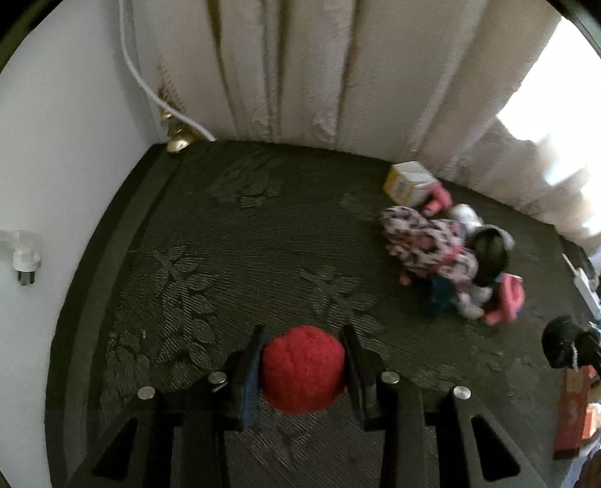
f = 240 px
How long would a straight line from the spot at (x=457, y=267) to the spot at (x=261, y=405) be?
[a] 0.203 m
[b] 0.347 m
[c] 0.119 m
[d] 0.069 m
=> [a]
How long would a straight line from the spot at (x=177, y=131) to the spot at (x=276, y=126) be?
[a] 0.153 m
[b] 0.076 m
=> [a]
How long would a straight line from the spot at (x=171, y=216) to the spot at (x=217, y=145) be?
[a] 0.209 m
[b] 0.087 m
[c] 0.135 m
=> [c]
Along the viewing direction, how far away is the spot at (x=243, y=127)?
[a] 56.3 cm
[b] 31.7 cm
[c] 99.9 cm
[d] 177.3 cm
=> [b]
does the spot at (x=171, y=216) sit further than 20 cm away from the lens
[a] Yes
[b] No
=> [a]
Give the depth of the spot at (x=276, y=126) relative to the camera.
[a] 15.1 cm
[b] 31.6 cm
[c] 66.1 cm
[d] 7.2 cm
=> [b]
